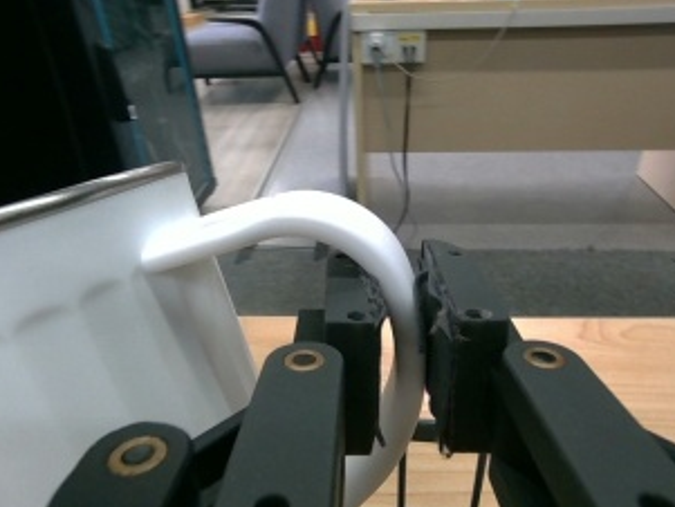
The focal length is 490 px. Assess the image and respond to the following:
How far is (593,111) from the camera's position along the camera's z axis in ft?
4.56

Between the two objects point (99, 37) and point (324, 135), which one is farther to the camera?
point (324, 135)

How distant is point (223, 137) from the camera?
2700mm

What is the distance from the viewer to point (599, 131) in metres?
1.43

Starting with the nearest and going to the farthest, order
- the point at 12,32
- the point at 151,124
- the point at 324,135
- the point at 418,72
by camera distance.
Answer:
the point at 12,32, the point at 418,72, the point at 151,124, the point at 324,135

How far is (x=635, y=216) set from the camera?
5.885ft

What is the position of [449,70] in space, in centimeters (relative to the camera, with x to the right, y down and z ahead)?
(31.2, -50.7, 133.8)

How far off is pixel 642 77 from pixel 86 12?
1443 mm

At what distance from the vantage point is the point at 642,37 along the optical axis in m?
1.27

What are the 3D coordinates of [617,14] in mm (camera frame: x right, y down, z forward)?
(724, -617, 1221)

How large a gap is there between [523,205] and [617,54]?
70.8 cm

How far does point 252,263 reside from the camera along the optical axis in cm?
165.6

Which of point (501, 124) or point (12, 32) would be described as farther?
point (501, 124)

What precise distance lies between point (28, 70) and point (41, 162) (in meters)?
0.20

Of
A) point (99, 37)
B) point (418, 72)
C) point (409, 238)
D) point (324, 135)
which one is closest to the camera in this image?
point (99, 37)

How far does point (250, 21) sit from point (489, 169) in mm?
1599

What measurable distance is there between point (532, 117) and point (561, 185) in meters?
0.75

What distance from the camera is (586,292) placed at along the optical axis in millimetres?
1443

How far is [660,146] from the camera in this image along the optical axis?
1449 mm

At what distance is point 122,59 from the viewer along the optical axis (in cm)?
136.9

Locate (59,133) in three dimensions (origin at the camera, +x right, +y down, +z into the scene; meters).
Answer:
(-0.636, -0.275, 1.134)

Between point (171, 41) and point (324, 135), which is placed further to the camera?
point (324, 135)

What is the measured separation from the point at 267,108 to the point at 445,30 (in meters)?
2.00
